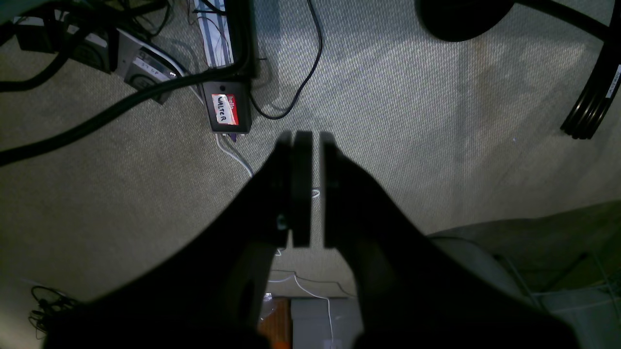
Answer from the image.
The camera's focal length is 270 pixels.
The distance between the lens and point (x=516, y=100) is 0.68 metres.
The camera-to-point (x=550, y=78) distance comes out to 0.65 metres.
